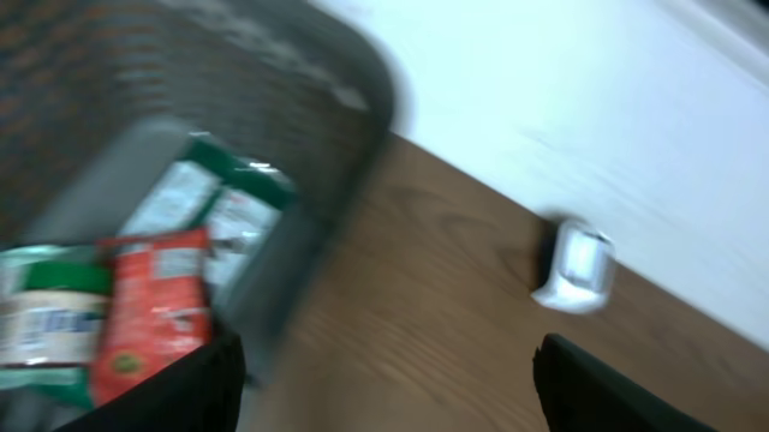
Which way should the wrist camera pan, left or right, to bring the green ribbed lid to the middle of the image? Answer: left
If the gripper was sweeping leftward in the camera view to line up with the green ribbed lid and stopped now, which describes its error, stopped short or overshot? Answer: stopped short
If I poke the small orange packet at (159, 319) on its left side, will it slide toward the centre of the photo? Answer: yes
